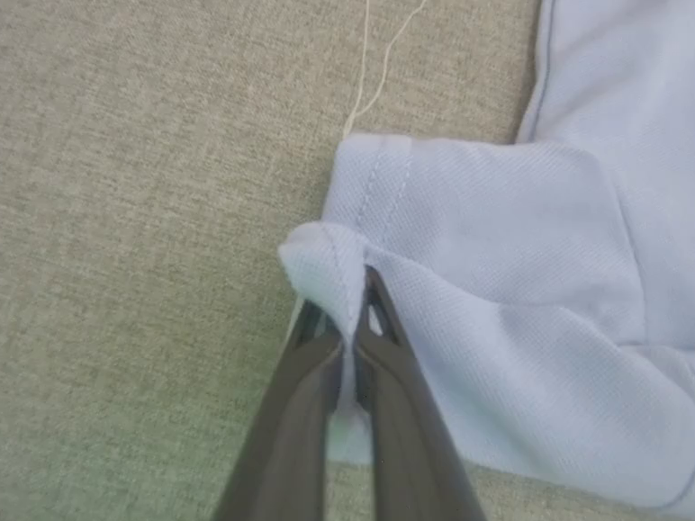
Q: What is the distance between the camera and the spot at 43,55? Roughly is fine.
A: 12 centimetres.
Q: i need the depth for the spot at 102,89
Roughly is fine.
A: 12 centimetres.
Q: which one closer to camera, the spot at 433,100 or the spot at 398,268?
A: The spot at 398,268.
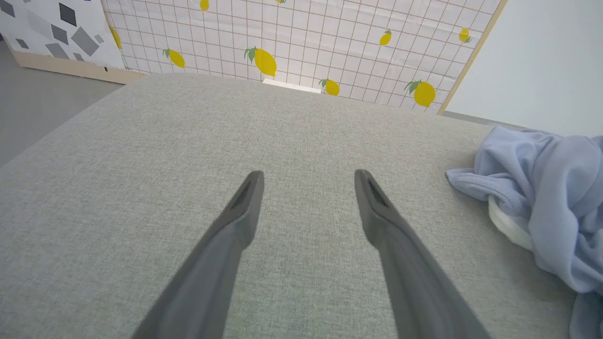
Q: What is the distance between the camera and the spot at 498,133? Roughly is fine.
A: 21 centimetres.
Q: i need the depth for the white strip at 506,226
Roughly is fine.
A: 19 centimetres.
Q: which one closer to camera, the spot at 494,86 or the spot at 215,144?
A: The spot at 215,144.
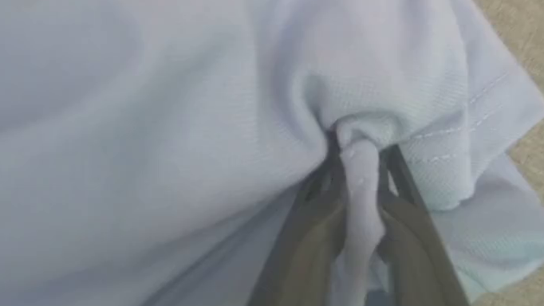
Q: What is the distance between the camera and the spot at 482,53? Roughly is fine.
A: 11 centimetres.
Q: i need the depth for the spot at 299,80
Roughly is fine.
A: 10 centimetres.
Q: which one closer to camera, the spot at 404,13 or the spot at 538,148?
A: The spot at 404,13.
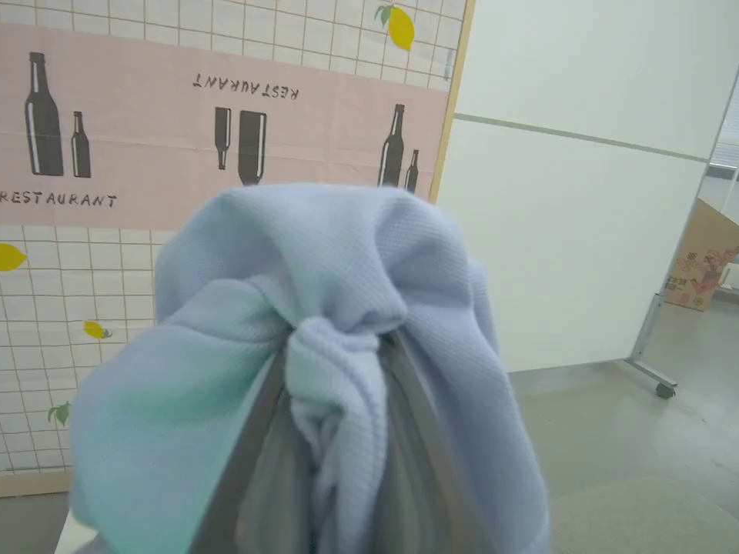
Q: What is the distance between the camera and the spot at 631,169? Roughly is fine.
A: 122 centimetres.
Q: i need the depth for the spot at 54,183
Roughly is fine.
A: 56 centimetres.
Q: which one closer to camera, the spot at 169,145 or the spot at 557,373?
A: The spot at 169,145.
